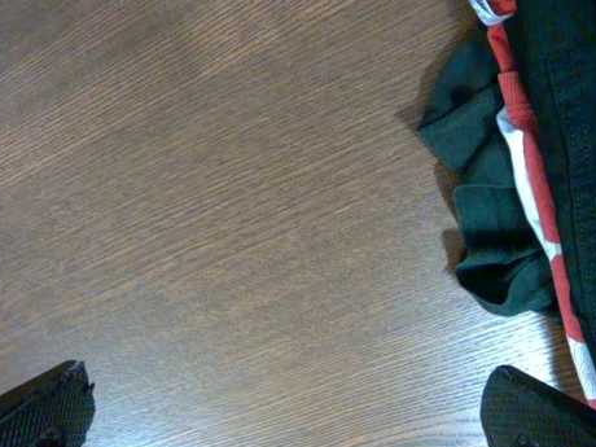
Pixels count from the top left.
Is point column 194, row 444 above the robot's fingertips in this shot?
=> No.
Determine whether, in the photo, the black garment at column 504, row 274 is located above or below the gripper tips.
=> The black garment at column 504, row 274 appears above the gripper tips in the photo.
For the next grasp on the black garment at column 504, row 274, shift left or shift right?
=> Easy: right.
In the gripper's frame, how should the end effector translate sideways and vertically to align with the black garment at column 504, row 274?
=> It's 12.4 cm right and 5.0 cm down.
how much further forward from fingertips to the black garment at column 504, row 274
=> 13.6 cm forward.
